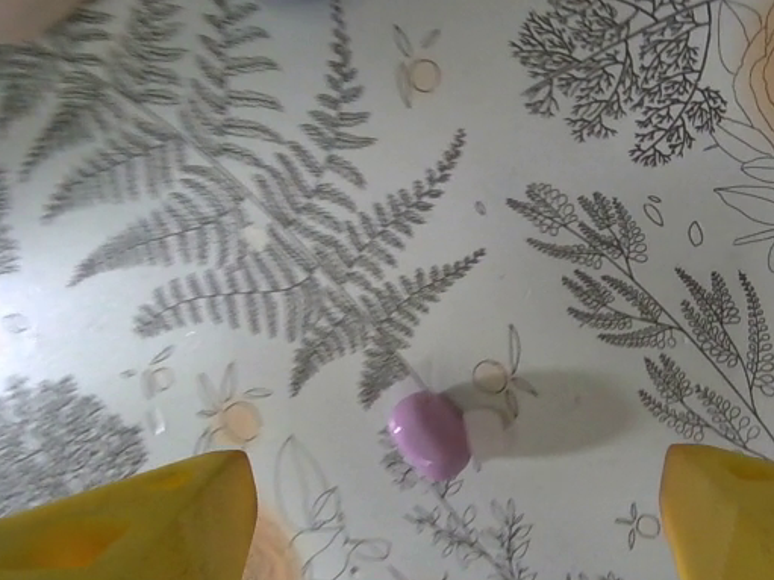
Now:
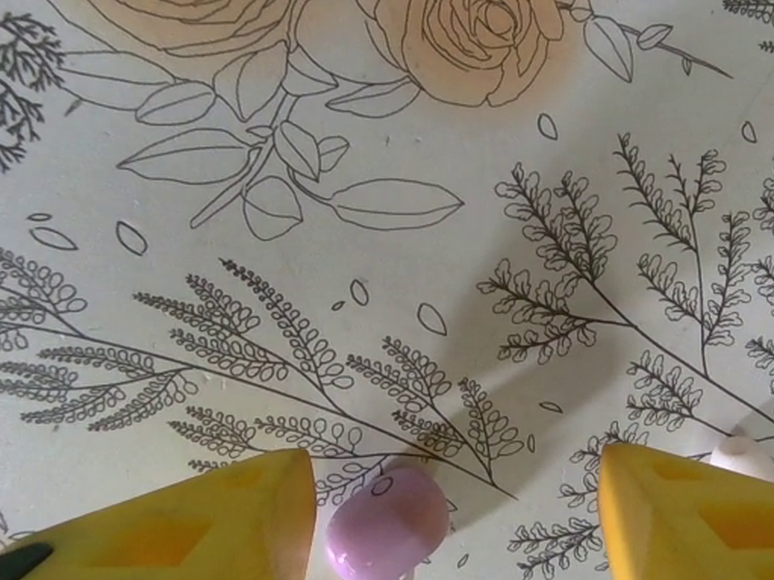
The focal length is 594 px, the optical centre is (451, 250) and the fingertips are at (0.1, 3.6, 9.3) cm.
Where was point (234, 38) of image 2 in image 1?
out of view
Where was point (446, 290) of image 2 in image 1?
out of view
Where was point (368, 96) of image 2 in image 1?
out of view
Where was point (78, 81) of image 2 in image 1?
[722, 134]
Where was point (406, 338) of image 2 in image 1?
out of view
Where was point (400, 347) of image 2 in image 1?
out of view
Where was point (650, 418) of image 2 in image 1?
out of view
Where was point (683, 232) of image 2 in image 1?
out of view
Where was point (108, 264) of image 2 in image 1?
[673, 242]
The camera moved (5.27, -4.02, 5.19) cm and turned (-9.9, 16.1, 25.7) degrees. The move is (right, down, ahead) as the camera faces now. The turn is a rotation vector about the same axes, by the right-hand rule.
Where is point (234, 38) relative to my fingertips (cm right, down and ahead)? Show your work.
Same point in image 1: out of view, so can't triangulate
Depth by eye ≈ 8.3 cm
Right of the camera = (x - centre x) · depth / focal length = (234 - 451) · 8.3 / 594 = -3.0 cm
Down from the camera = (y - centre y) · depth / focal length = (38 - 250) · 8.3 / 594 = -3.0 cm
Offset = (right, down, depth) - fingertips = (-3.0, -3.0, 8.3) - (0.1, 3.6, 9.3) = (-3.1, -6.6, -1.0) cm
If I closed now, would that point be between the fingertips? no
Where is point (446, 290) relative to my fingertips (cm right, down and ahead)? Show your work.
Same point in image 1: out of view, so can't triangulate
Depth by eye ≈ 9.9 cm
Right of the camera = (x - centre x) · depth / focal length = (446 - 451) · 9.9 / 594 = -0.1 cm
Down from the camera = (y - centre y) · depth / focal length = (290 - 250) · 9.9 / 594 = 0.7 cm
Offset = (right, down, depth) - fingertips = (-0.1, 0.7, 9.9) - (0.1, 3.6, 9.3) = (-0.2, -2.9, 0.6) cm
If I closed now, would that point be between the fingertips? no
